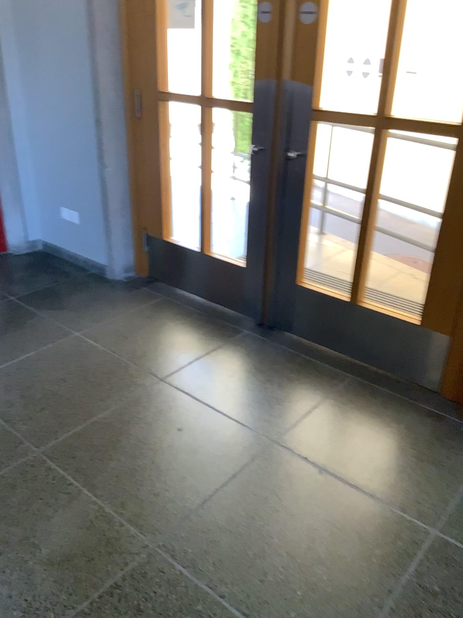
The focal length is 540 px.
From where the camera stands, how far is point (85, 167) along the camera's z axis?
3.55 m

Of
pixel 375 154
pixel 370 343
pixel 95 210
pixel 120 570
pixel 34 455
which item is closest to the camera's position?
pixel 120 570

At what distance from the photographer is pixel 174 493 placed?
6.63 ft

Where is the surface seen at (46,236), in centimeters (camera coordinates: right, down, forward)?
(-141, -55, 414)

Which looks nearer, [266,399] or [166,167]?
[266,399]

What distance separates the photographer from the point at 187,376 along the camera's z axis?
2.71 meters

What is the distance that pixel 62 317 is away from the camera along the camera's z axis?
128 inches

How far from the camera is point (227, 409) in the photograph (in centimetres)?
248

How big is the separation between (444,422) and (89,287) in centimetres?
235

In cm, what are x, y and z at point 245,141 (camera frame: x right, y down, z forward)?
(7, -89, 286)

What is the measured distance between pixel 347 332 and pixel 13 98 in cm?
284

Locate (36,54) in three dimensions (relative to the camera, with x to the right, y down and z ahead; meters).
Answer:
(-1.27, -1.65, 3.52)

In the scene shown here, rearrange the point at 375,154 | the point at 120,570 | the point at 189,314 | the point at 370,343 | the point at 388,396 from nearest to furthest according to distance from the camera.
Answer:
1. the point at 120,570
2. the point at 375,154
3. the point at 388,396
4. the point at 370,343
5. the point at 189,314

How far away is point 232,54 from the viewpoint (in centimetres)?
274

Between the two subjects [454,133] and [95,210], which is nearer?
[454,133]

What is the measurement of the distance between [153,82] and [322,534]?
2.59 m

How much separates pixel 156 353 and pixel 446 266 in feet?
4.92

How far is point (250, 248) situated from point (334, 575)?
1.81 meters

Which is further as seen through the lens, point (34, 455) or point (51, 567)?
point (34, 455)

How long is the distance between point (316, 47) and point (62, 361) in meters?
1.96

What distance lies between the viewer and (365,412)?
2493 mm

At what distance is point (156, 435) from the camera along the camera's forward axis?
231 cm

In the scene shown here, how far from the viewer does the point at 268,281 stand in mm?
3085
